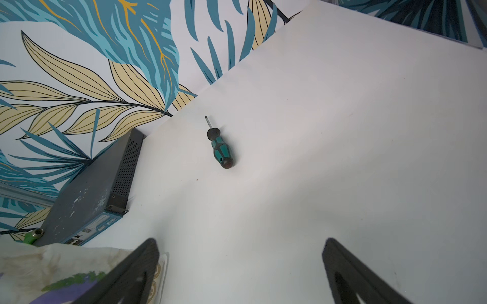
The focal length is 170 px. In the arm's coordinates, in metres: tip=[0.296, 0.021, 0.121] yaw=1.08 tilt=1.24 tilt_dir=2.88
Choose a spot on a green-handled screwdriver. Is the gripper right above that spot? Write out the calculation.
Green-handled screwdriver: pixel (222, 154)
Where the gripper would land: (301, 273)
Gap right in the image ~ -0.083 m
Gap up in the image ~ 0.149 m
Image right, in the arm's axes = (cos(yaw), sin(yaw)) = (cos(1.08), sin(1.08)) = (0.471, 0.882)
Image up, in the arm's axes = (-sin(yaw), cos(yaw)) = (-0.882, 0.471)
Move = gap right * image right + gap up * image up = -0.083 * (0.471, 0.882) + 0.149 * (-0.882, 0.471) = (-0.171, -0.003) m
Target = tip + move = (0.296, 0.021) + (-0.171, -0.003) = (0.125, 0.018) m
Distance to move = sqrt((-0.171)**2 + (-0.003)**2) = 0.171 m
Lined up (within 0.02 m)? 0.171 >= 0.02, so no
